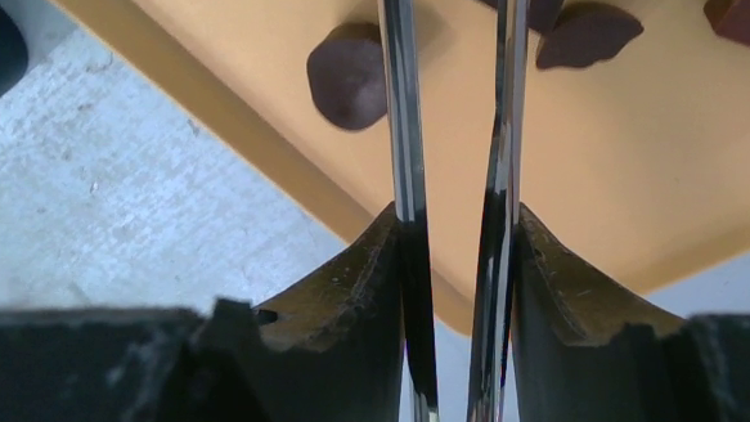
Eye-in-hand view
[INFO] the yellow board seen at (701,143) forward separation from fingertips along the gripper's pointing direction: 5.1 centimetres
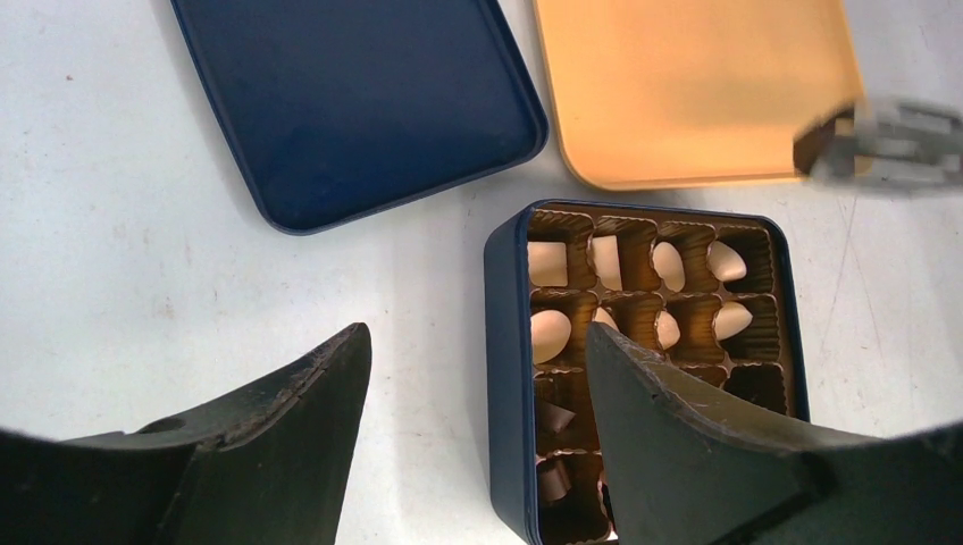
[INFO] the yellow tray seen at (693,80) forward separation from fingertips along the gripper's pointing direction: 27.6 centimetres
